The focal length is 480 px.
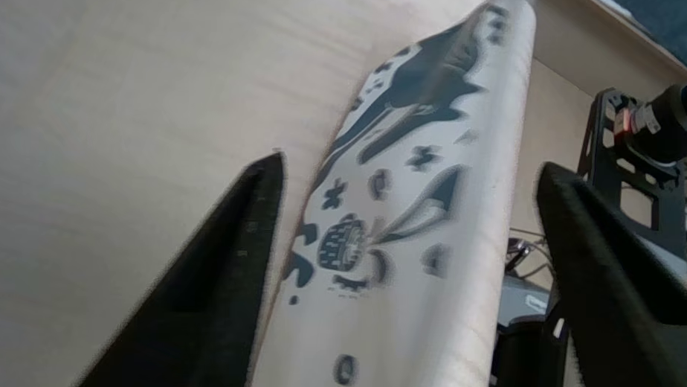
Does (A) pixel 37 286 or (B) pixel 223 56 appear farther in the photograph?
(B) pixel 223 56

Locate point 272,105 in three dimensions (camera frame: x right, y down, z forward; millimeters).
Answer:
(-37, -47, 258)

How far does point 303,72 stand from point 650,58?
1456 millimetres

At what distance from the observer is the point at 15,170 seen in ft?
0.656

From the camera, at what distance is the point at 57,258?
0.194 meters

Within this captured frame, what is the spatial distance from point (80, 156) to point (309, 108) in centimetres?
11.2

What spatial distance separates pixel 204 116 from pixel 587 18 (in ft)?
4.660

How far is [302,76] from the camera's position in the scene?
272mm

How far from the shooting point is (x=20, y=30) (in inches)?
8.77

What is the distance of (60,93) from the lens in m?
0.219

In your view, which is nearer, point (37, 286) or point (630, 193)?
point (37, 286)

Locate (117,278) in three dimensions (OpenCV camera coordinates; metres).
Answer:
(-0.090, 0.034, 0.199)

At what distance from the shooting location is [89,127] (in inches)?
8.58

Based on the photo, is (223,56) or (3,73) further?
(223,56)

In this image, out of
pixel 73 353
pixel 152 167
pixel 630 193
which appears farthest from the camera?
pixel 630 193

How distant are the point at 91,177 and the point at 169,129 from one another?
4.1 cm

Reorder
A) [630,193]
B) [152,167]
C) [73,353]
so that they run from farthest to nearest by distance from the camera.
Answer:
[630,193] → [152,167] → [73,353]

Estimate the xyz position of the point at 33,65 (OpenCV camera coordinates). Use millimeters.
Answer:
(-135, -56, 219)

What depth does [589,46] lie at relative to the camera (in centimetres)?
141.6

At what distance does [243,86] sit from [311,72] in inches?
1.64

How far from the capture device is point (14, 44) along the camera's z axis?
219mm

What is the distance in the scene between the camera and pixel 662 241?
56.0 centimetres

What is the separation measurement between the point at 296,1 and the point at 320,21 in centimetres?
1.8
